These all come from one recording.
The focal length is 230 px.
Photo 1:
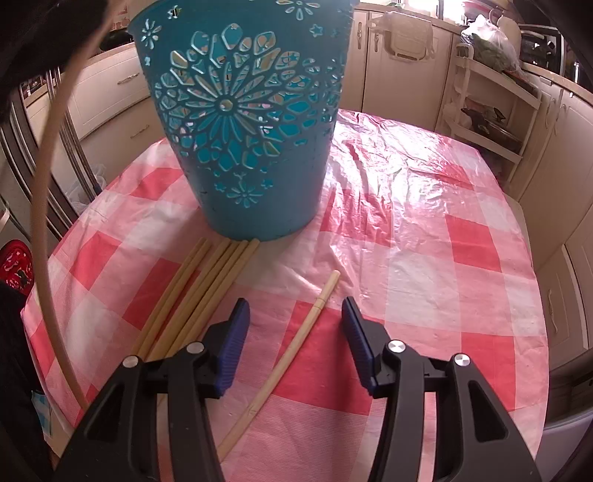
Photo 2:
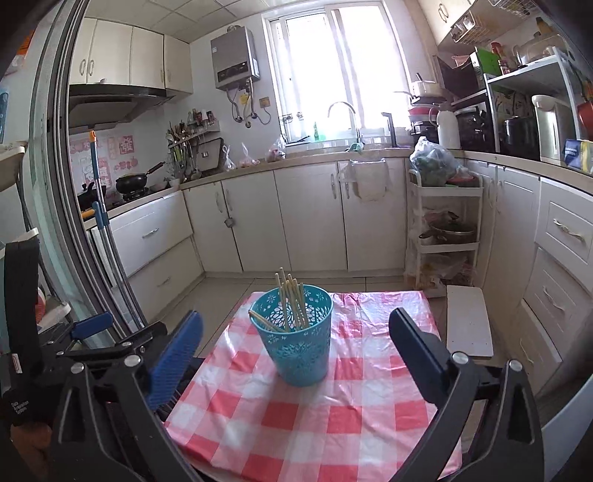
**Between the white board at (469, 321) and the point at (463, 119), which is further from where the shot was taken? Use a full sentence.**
Measured from the camera, the farther of the point at (463, 119) and the white board at (469, 321) is the point at (463, 119).

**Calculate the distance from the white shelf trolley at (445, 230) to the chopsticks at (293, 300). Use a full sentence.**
The actual distance between the white shelf trolley at (445, 230) and the chopsticks at (293, 300) is close to 36.0 inches.

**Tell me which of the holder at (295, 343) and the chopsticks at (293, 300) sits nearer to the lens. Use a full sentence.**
Of the holder at (295, 343) and the chopsticks at (293, 300), nearest the camera position is the holder.

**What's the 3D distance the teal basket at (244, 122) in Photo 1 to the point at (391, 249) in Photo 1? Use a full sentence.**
Taking depth into account, the teal basket at (244, 122) in Photo 1 and the point at (391, 249) in Photo 1 are 5.0 inches apart.

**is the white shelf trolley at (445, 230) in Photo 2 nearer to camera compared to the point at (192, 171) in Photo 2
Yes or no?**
Yes.

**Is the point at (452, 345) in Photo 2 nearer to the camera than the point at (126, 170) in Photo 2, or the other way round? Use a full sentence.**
Of the two, the point at (126, 170) in Photo 2 and the point at (452, 345) in Photo 2, the one nearest the camera is the point at (452, 345) in Photo 2.

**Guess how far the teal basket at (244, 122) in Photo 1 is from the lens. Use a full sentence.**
The teal basket at (244, 122) in Photo 1 lies at roughly 3.5 inches from the camera.

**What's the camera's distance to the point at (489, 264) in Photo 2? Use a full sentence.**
The depth of the point at (489, 264) in Photo 2 is 31.7 inches.

